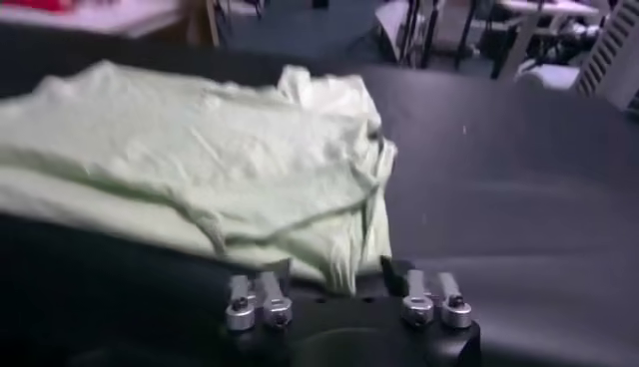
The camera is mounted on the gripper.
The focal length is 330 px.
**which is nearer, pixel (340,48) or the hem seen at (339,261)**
hem seen at (339,261)

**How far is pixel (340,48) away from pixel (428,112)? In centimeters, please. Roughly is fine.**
315

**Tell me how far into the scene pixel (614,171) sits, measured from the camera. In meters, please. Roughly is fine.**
0.43

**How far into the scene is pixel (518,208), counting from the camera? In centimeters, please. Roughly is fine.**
37

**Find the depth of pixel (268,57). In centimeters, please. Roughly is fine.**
70

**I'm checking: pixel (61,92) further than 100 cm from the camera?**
No.

